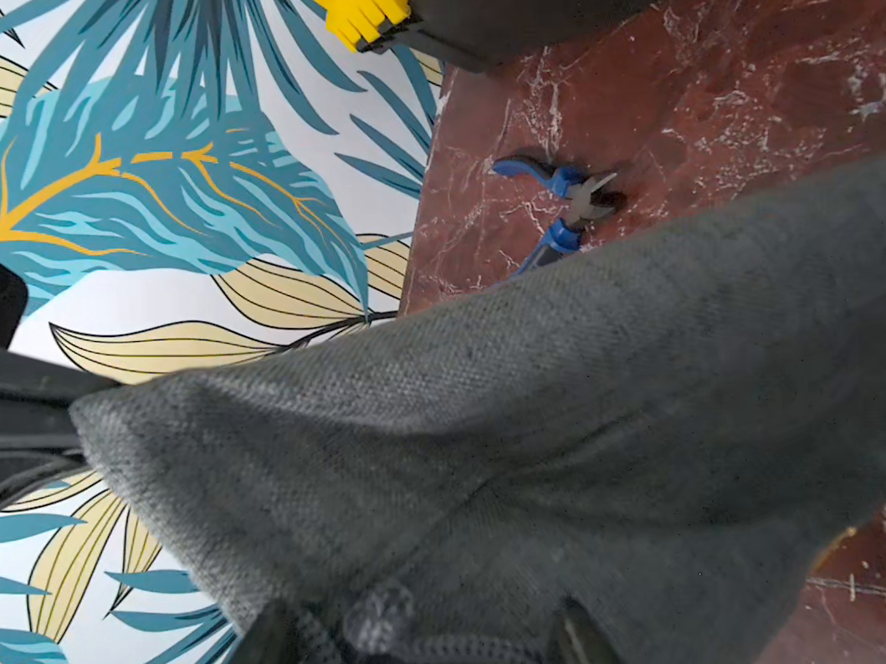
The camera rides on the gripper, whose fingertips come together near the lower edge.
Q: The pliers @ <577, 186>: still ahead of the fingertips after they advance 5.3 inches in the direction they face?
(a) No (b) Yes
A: b
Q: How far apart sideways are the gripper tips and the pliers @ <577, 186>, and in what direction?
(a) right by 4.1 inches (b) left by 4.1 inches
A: a
